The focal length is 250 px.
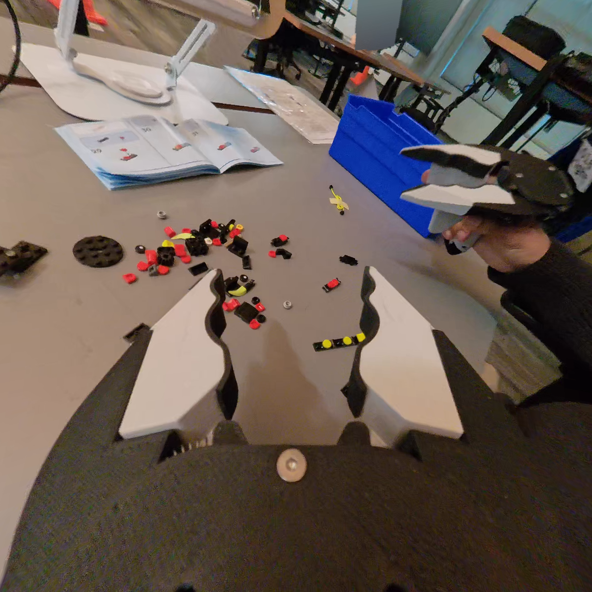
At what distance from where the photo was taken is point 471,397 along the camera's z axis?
0.068m

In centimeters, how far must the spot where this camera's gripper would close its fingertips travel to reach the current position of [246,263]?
11.7

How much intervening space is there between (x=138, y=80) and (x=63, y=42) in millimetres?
82

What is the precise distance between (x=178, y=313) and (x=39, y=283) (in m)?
0.154

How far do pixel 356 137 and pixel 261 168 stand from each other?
21.1 cm

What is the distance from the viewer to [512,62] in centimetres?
119.3

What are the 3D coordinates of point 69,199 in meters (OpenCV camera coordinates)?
(-0.201, -0.086, 0.221)

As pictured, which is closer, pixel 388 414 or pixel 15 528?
pixel 388 414

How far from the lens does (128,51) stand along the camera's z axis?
0.424 meters

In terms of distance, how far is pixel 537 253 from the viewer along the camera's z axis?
28.4 cm

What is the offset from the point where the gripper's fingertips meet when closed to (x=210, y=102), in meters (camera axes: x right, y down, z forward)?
(-0.153, -0.332, 0.292)

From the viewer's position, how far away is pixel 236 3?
0.928 feet

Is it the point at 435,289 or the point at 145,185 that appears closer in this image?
the point at 145,185

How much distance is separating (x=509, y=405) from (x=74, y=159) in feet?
1.743

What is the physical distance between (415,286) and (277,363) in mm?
253

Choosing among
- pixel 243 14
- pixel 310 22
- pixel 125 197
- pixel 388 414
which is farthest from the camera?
pixel 310 22

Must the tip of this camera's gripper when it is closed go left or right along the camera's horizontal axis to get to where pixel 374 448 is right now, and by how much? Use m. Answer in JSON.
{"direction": "right", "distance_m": 0.017}

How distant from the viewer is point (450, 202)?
0.242m

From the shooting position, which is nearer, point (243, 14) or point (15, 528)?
point (15, 528)

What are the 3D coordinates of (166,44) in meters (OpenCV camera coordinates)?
(-1.237, -2.408, 2.375)

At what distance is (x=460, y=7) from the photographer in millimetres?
4559

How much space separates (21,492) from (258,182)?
0.360 metres

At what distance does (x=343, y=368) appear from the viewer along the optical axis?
0.232m

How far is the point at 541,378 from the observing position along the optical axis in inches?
65.36

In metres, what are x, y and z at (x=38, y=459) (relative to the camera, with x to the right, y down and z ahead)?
(-0.132, 0.084, 0.127)

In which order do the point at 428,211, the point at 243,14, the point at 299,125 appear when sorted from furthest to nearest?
the point at 299,125 → the point at 428,211 → the point at 243,14

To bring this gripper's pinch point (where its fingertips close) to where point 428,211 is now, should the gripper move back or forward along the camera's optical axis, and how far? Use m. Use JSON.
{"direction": "forward", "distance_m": 0.290}
